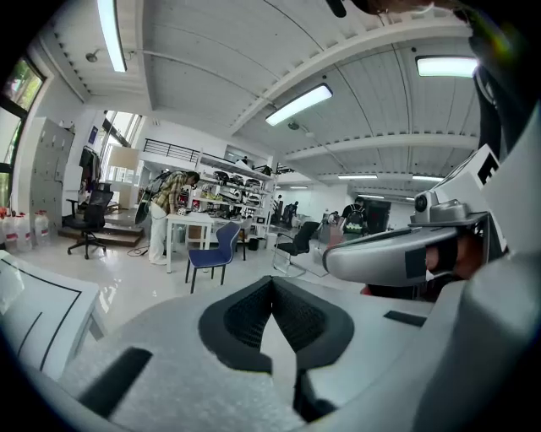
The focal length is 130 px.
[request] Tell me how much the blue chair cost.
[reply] Can't tell from the photo.
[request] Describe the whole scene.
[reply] A wide, bright workshop or lab is seen through a fisheye lens, with a white ceiling, long strip lights and a glossy pale floor. Someone in a plaid shirt leans over a white table near cluttered shelves, with several chairs around. Pale grey and black gripper parts fill the foreground.
[request] 1.1 metres — is the spot at x=309, y=230 closer than that to the camera?
[reply] No
[request] Depth reading at the person at x=158, y=229 in m?
[reply] 1.42 metres from the camera.
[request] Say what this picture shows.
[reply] A fisheye view from a gripper camera shows a bright workshop with chairs, tables, cluttered shelves and a person bending over a white table.
